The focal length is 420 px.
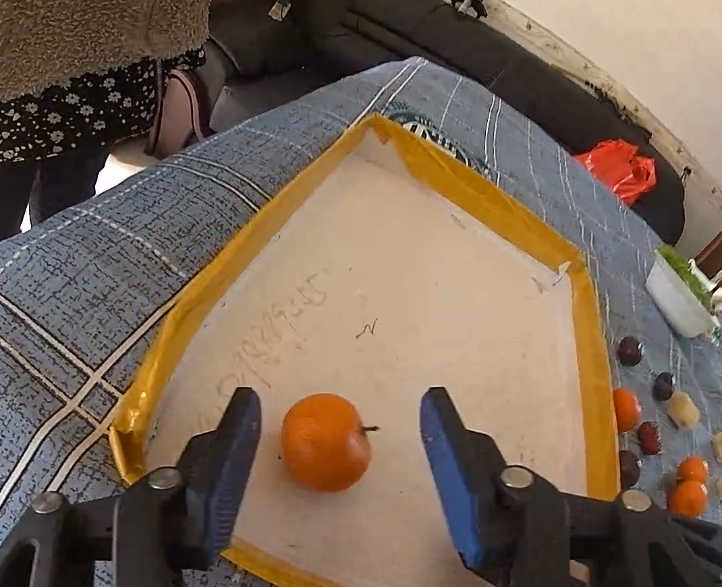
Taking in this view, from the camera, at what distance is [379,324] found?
23.0 cm

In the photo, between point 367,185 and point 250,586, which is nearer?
point 250,586

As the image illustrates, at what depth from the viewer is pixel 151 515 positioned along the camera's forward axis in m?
0.061

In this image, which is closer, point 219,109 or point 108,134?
point 108,134

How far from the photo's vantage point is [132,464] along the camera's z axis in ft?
0.329

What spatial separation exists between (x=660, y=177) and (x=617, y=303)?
140.7 centimetres

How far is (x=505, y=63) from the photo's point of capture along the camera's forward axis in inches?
51.91

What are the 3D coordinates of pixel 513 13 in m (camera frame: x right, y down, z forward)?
(0.648, -1.154, 1.355)

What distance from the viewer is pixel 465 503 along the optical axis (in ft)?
0.229

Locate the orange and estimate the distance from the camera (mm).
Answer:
[325,442], 140 mm

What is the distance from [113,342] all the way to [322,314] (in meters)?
0.106

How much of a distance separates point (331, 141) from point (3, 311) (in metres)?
0.276

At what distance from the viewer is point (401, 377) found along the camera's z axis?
0.213 m

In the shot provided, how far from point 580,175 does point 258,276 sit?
0.687 metres

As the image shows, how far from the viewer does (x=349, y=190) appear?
0.294 metres

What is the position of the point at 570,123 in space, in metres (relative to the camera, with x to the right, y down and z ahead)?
(0.812, -0.647, 1.354)

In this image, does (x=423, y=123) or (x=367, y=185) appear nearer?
(x=367, y=185)

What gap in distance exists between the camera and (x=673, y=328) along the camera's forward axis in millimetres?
442
